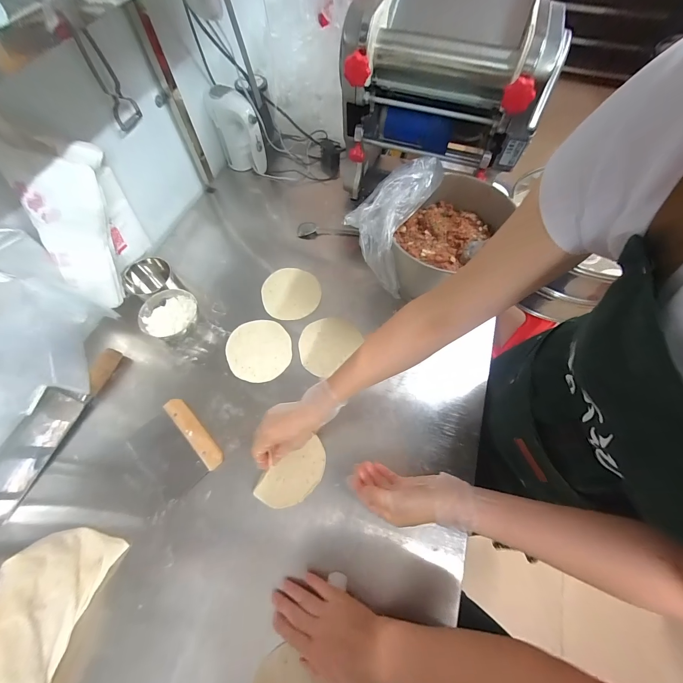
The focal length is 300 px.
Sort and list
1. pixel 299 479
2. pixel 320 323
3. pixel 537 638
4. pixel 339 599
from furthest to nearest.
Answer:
pixel 537 638, pixel 320 323, pixel 299 479, pixel 339 599

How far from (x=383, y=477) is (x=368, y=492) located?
0.189 ft

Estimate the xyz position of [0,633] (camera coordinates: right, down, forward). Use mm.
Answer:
(-406, 348, 361)

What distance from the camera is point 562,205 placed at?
224 millimetres

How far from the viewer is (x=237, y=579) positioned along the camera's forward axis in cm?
45.9

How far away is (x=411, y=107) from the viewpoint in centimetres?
58.7

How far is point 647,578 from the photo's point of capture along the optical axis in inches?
10.98

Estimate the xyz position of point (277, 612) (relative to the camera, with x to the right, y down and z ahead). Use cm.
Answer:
(-8.6, 36.7, 41.1)

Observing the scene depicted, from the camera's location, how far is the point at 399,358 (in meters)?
0.412

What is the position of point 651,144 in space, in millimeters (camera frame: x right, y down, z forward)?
(183, -116, 179)

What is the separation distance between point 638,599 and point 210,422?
589mm

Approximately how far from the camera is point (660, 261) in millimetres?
203

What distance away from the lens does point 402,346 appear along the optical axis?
0.402 meters

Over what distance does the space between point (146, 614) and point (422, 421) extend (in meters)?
0.506

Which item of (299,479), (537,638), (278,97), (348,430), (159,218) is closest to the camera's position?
(299,479)

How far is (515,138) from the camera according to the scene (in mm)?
557

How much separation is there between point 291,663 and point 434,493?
1.040 feet

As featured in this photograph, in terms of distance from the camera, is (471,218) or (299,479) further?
(471,218)

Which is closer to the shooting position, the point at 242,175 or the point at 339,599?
the point at 339,599

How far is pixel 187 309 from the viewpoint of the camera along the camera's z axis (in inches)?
24.75

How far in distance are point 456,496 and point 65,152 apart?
2.481ft

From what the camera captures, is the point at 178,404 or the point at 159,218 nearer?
the point at 178,404

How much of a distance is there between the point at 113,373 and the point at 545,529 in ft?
2.374
